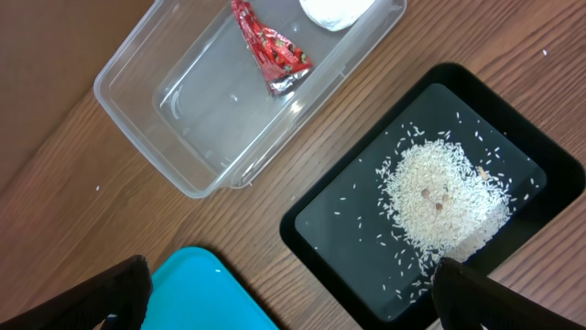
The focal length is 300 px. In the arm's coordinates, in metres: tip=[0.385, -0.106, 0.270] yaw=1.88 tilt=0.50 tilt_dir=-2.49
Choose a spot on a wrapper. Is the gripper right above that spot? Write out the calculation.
Wrapper: pixel (270, 50)
Spot straight below the gripper: (332, 201)
Error right in the image ≈ -0.074 m
Error up in the image ≈ 0.185 m
Image right, in the arm's axes = (cos(yaw), sin(yaw)) = (cos(1.88), sin(1.88)) = (-0.304, 0.953)
Image up, in the arm's axes = (-sin(yaw), cos(yaw)) = (-0.953, -0.304)
Move = error right · image right + error up · image up = -0.074 · (-0.304, 0.953) + 0.185 · (-0.953, -0.304) = (-0.154, -0.127) m
Target = tip + move = (0.385, -0.106) + (-0.154, -0.127) = (0.231, -0.233) m
Distance to move = √((-0.154)² + (-0.127)²) = 0.200 m
Lined up (within 0.02 m)? 0.200 ≥ 0.02, so no
